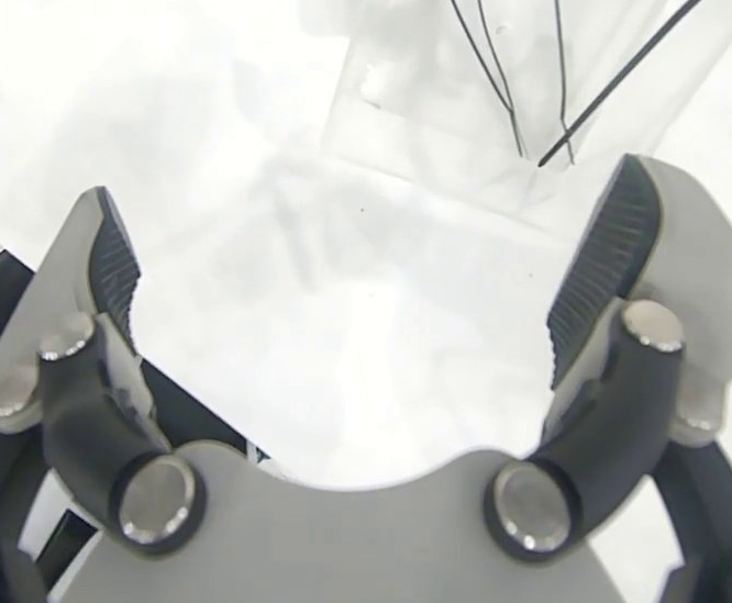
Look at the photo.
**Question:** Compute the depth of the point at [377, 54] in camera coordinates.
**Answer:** Roughly 17cm from the viewpoint.

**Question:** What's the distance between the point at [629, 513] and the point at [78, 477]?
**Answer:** Roughly 31cm.

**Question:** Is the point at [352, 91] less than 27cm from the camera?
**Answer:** yes

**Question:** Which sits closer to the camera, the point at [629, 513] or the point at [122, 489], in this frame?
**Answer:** That would be the point at [122, 489].

